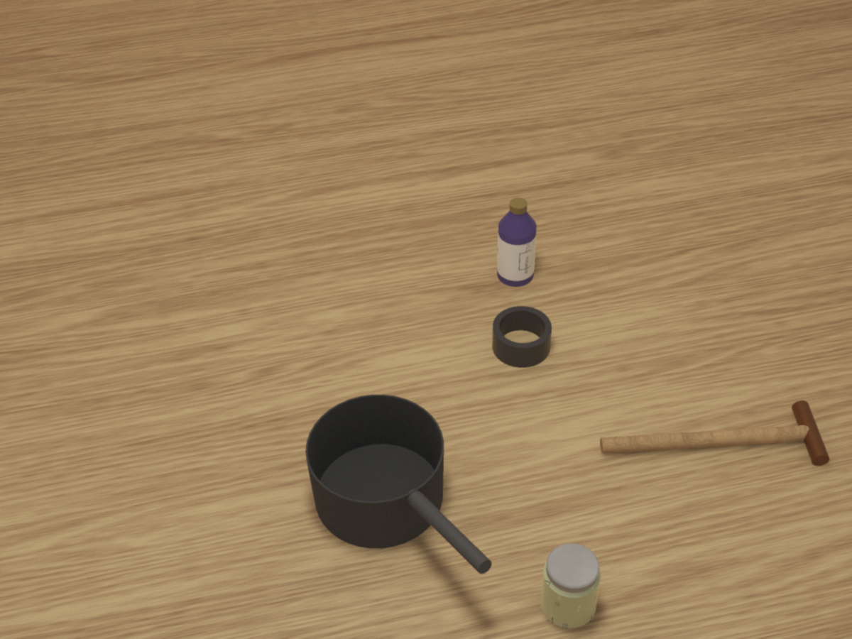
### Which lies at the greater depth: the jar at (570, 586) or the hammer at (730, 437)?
hammer

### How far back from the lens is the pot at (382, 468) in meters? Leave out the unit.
1.8

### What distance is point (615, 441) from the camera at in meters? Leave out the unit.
1.8

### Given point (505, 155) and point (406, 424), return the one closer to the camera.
point (406, 424)

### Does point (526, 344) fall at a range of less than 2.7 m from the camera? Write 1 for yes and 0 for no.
1

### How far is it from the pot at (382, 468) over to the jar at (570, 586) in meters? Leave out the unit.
0.4

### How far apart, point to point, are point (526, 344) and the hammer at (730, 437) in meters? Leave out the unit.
0.4

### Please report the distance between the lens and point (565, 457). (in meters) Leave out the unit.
1.8

